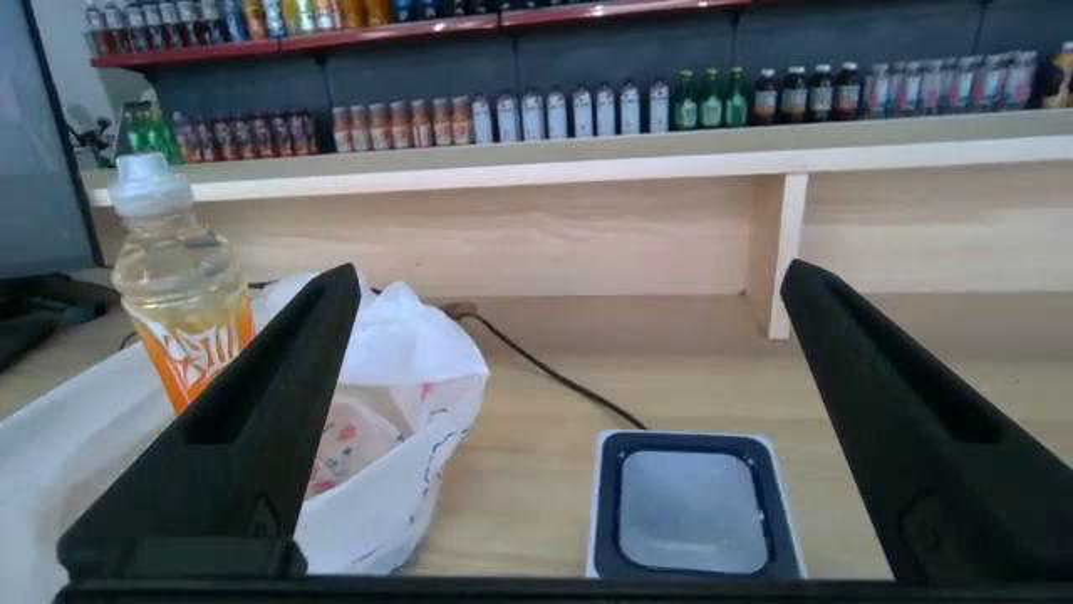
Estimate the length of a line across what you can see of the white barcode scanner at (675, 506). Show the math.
True span ~ 9.2 cm
Opposite edges: (592, 504), (786, 509)
Apparent span = sqrt((786 - 592)**2 + (509 - 504)**2) = 194 px
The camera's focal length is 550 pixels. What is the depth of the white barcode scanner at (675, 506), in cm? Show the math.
Distance from the camera = focal length * true span / apparent span = 550 * 9.2 / 194 = 26.1 cm
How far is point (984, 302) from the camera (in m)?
0.55
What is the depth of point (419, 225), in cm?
64.5
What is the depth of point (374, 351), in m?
0.38
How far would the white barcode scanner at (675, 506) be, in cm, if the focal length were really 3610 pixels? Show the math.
Distance from the camera = focal length * true span / apparent span = 3610 * 9.2 / 194 = 171.2 cm
